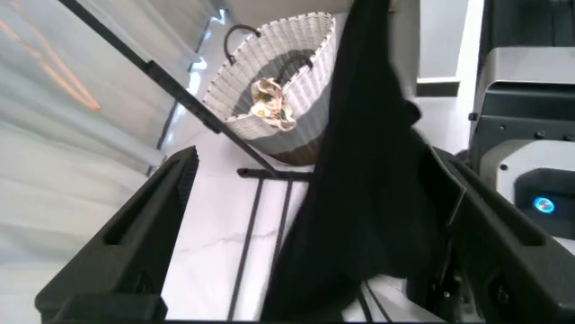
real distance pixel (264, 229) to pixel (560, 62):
41.1 inches
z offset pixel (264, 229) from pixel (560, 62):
35.0 inches
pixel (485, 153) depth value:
13.3 inches
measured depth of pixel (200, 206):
54.2 inches
